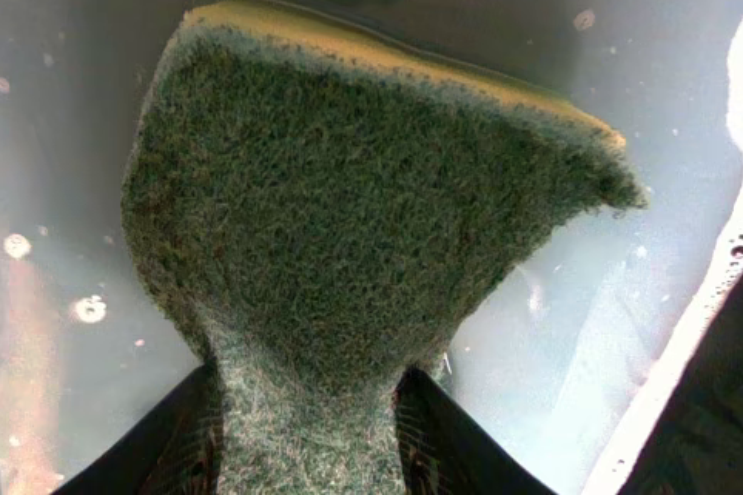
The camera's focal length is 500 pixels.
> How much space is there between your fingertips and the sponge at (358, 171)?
1.9 in.
